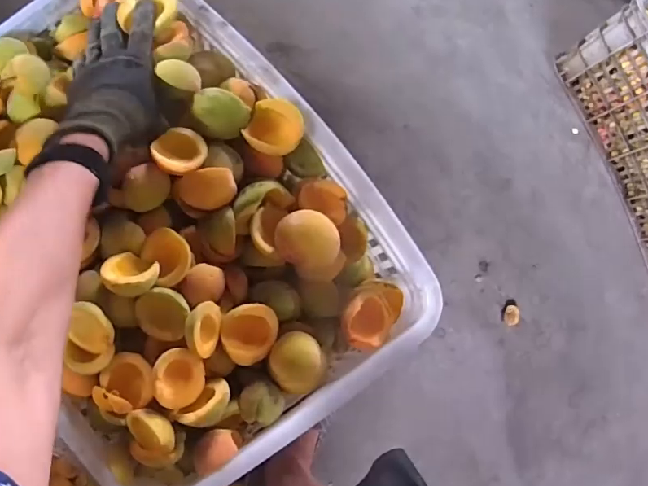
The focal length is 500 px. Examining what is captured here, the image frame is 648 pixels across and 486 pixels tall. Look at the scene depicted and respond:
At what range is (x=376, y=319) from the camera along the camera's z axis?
475 mm

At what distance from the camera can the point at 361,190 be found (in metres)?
0.47

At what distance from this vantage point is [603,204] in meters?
0.85

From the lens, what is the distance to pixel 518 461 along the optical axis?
0.78 m

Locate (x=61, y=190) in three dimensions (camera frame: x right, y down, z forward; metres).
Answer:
(-0.174, -0.042, 0.308)

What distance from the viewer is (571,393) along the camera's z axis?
0.80m

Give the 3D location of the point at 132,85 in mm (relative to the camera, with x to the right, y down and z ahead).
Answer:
(-156, -144, 404)

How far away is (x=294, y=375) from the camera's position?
42.9 cm

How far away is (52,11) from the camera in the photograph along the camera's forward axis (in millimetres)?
453

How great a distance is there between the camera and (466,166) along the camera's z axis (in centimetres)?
80.8

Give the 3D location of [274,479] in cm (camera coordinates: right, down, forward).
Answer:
(-5.6, 31.1, 61.2)

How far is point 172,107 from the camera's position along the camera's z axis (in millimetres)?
475
